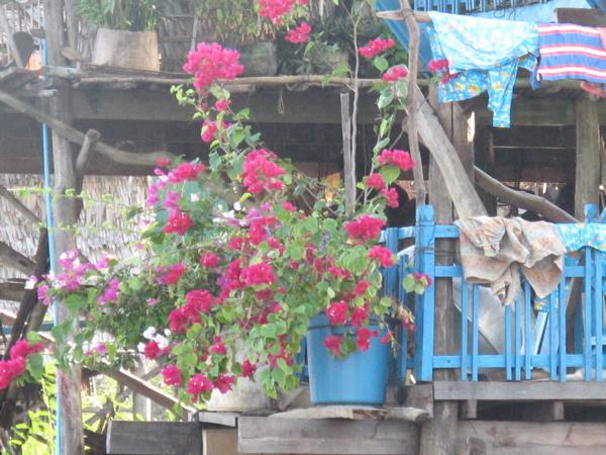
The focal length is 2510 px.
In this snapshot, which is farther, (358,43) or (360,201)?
(358,43)

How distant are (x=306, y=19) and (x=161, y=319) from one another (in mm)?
5935

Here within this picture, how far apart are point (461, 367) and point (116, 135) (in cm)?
852

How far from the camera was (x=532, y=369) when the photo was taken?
1192 cm

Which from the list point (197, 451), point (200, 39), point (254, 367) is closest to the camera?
point (254, 367)

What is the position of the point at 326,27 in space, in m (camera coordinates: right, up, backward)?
(0.17, 1.46, -18.36)

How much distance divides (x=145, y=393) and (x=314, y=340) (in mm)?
8163

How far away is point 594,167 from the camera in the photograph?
50.7 ft

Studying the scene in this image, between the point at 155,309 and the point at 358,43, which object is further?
the point at 358,43

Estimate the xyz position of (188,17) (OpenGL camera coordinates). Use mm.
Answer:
(-820, 1499, -17969)

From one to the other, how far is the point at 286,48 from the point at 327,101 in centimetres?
55

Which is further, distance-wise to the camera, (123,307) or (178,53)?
(178,53)

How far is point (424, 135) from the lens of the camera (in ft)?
44.8

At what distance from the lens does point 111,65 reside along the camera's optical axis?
55.3ft

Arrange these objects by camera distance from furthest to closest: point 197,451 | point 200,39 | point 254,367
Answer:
point 200,39 → point 197,451 → point 254,367

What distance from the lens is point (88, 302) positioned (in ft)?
39.2

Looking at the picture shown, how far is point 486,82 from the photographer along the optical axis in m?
13.6

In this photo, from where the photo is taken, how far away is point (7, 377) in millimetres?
11547

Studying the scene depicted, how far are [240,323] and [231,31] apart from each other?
22.4 feet

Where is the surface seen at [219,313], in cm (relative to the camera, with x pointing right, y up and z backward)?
(-37, -38, -1103)

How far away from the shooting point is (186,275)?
11.7 metres

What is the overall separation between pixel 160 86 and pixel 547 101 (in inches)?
112

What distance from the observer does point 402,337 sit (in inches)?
476
